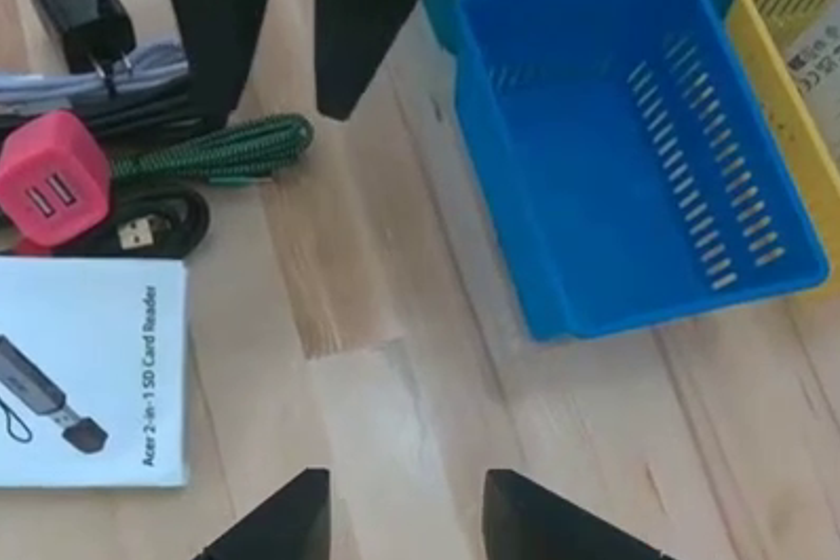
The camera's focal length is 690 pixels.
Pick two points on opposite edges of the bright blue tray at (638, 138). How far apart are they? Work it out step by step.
Real size ≈ 11.6 cm
Edges: (477, 180), (755, 100)
Apparent size = √((755 − 477)² + (180 − 100)²) = 289 px
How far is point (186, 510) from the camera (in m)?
0.272
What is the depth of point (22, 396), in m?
0.249
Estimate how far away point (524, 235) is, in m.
0.270
